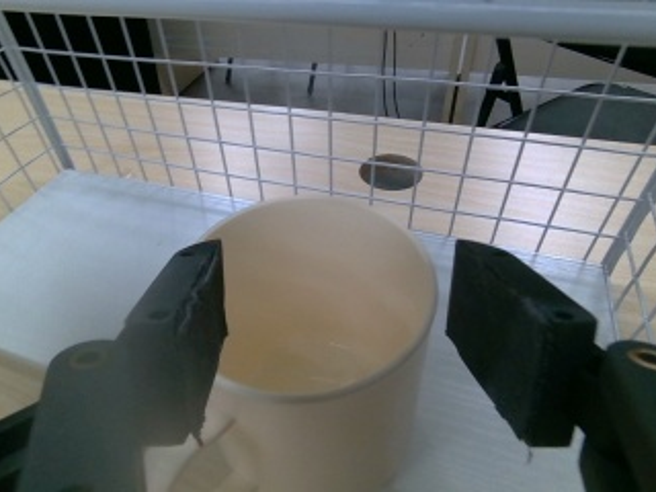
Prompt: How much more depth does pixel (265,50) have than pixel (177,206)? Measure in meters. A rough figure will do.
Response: About 1.89 m

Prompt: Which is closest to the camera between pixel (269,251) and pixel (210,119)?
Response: Pixel (269,251)

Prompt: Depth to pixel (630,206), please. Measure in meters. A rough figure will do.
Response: About 0.32 m

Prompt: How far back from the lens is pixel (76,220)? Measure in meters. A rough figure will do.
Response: About 0.31 m

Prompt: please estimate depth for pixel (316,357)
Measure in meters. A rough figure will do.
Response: About 0.21 m

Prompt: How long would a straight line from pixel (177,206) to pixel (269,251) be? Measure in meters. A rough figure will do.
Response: About 0.16 m

